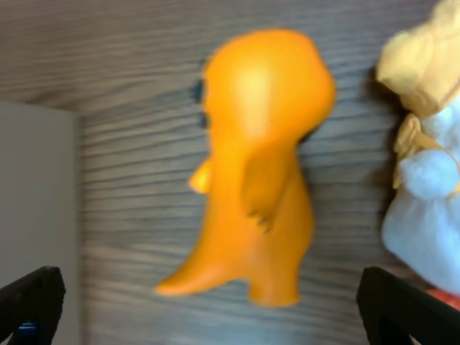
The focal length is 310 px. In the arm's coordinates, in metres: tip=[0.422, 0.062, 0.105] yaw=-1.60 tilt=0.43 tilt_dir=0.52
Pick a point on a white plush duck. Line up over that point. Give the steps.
White plush duck: pixel (446, 65)
Going straight down, the gripper lands at: (233, 237)
Gap right in the image ≈ 0.089 m
Gap up in the image ≈ 0.079 m
Image right, in the arm's axes = (cos(yaw), sin(yaw)) = (cos(-1.60), sin(-1.60)) = (-0.029, -1.000)
Image up, in the arm's axes = (-sin(yaw), cos(yaw)) = (1.000, -0.029)
Move = gap right × image right + gap up × image up = 0.089 × (-0.029, -1.000) + 0.079 × (1.000, -0.029) = (0.076, -0.091) m
Target = tip + move = (0.422, 0.062) + (0.076, -0.091) = (0.498, -0.029) m
Distance to move = √(0.076² + (-0.091)²) = 0.119 m
Lined up before the move (within 0.02 m)? 0.119 ≥ 0.02, so no
